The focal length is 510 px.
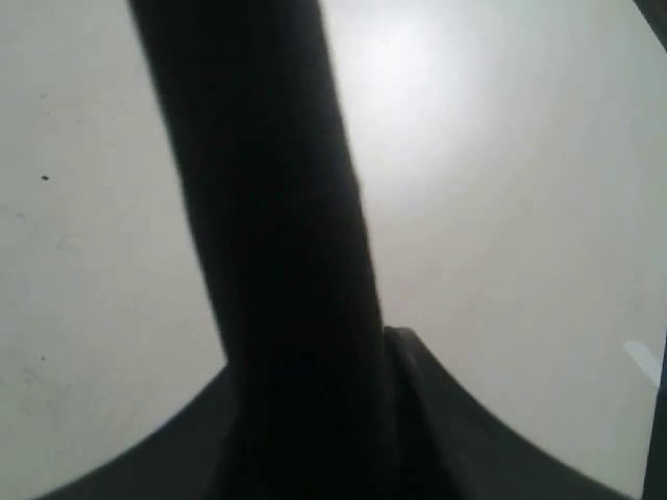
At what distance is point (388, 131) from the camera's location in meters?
0.27

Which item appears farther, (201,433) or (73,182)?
(73,182)

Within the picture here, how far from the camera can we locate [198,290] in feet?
0.61

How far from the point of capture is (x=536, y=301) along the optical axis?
30.1cm

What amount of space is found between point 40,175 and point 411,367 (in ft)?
0.45

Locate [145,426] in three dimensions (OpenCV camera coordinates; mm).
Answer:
(-59, 63, 164)

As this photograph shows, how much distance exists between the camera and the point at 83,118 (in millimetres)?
180

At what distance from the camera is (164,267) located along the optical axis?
0.18 metres

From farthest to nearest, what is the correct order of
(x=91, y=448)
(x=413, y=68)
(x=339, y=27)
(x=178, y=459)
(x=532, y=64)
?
(x=532, y=64), (x=413, y=68), (x=339, y=27), (x=91, y=448), (x=178, y=459)

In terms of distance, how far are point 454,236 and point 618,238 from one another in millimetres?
178

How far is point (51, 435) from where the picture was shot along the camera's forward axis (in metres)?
0.15

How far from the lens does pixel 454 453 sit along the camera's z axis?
0.07 metres

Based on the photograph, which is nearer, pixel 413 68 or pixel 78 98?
pixel 78 98

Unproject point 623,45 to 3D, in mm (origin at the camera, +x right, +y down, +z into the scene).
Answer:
(277, -172, 492)

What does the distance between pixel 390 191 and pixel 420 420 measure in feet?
0.61

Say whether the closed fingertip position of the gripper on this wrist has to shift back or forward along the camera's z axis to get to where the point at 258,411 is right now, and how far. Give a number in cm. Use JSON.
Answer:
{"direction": "back", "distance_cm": 4.0}

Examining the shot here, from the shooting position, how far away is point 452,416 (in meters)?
0.08

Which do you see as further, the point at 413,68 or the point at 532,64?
the point at 532,64

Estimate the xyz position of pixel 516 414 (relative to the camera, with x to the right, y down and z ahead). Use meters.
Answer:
(0.094, 0.096, 0.265)

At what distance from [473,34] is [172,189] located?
244 millimetres

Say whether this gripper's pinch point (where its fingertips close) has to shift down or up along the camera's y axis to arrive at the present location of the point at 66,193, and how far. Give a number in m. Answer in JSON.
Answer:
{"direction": "up", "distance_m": 0.043}

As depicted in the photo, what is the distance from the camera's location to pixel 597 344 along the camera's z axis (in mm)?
326

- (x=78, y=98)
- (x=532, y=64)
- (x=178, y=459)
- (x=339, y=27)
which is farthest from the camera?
(x=532, y=64)

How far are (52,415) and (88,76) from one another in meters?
0.11

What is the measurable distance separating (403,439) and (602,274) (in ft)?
1.04

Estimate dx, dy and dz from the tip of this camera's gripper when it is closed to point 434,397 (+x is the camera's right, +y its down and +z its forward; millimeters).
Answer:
(15, -4, -35)

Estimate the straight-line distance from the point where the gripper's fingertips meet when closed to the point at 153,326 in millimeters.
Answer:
82
